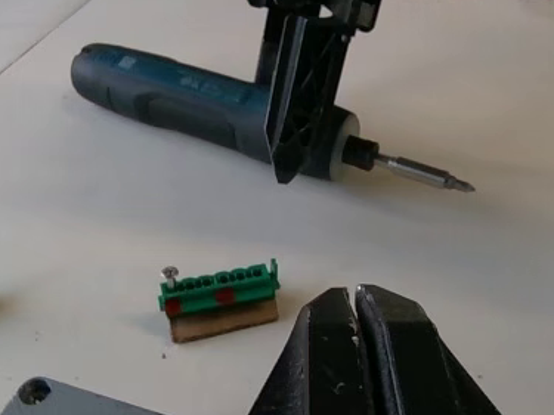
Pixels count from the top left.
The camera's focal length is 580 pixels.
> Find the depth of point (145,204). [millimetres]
Approximately 296 millimetres
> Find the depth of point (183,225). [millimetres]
Approximately 285 millimetres
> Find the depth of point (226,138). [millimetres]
Approximately 308 millimetres
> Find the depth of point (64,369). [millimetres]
Approximately 222 millimetres
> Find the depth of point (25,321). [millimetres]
Approximately 238 millimetres
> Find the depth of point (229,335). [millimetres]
Approximately 235 millimetres
